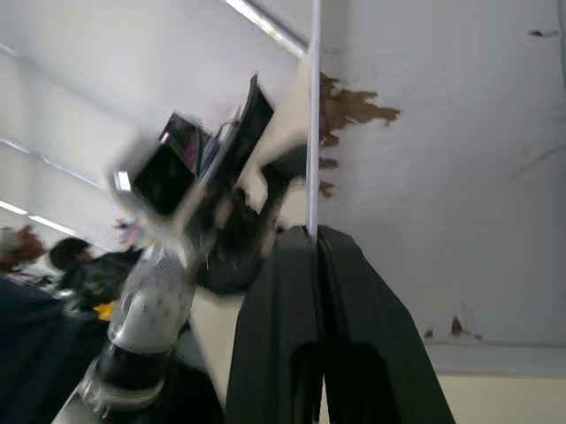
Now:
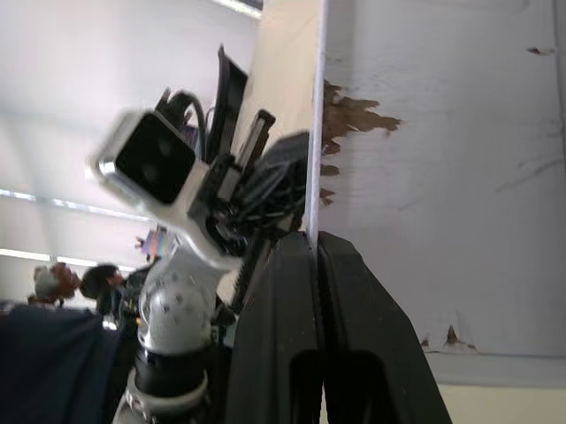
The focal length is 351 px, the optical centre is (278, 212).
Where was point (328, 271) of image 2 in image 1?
on the gripper
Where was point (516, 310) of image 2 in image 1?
out of view
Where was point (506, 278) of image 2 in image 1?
out of view
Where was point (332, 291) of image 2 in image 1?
on the gripper
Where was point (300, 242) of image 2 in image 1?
on the gripper
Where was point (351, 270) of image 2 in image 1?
on the gripper
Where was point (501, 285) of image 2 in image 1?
out of view
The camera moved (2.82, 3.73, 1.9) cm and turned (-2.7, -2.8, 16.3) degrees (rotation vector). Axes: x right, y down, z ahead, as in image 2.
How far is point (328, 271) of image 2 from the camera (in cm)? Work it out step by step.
In image 1: it moves with the camera, so can't triangulate
Depth by eye ≈ 7.2 cm
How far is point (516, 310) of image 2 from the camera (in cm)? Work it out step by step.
In image 1: out of view, so can't triangulate
Depth by eye ≈ 11.2 cm
